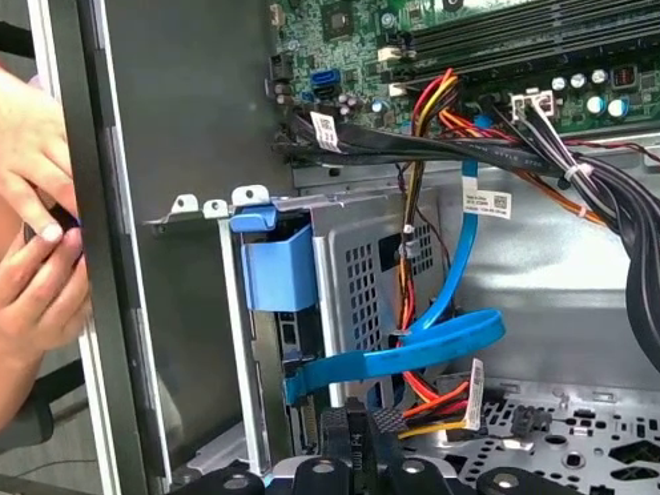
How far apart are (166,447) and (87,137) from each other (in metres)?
0.135

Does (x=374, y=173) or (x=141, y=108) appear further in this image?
(x=374, y=173)

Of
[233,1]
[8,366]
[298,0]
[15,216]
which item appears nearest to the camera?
[233,1]

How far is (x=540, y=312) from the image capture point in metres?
0.304

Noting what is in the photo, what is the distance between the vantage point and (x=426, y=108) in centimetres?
23.4

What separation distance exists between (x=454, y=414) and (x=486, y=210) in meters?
0.104

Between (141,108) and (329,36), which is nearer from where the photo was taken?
(141,108)

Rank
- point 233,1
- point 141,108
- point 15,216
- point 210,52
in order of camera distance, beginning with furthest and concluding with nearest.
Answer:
point 15,216, point 233,1, point 210,52, point 141,108

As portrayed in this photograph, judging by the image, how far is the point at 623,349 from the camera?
0.936 feet

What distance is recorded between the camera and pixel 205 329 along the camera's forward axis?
272 mm

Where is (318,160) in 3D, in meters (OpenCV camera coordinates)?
(-0.006, -0.046, 0.276)

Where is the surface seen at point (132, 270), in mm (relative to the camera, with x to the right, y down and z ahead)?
(-83, 10, 220)

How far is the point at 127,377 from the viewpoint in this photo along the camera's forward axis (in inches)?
8.78

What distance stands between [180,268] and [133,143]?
65 mm

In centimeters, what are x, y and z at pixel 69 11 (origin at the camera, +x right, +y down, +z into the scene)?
(-10.5, -9.5, 20.7)

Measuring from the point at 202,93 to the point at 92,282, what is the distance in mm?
114

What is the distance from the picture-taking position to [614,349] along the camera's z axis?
0.288 meters

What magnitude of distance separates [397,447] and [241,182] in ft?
0.672

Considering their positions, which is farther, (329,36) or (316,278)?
(329,36)

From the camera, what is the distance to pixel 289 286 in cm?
19.4

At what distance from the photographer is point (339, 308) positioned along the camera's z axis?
20.9cm

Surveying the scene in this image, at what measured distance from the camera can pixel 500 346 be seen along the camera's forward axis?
31.8cm

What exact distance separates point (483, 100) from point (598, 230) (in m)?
0.098
